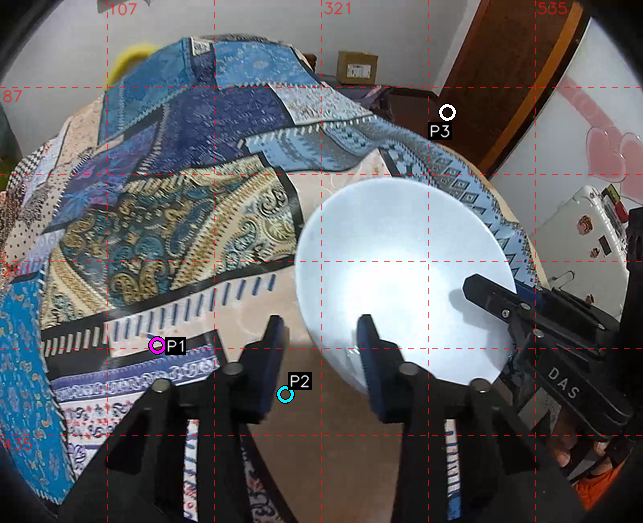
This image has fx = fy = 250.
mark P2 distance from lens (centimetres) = 12.3
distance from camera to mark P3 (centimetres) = 157.2
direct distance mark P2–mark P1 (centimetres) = 8.6
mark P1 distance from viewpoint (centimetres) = 12.4
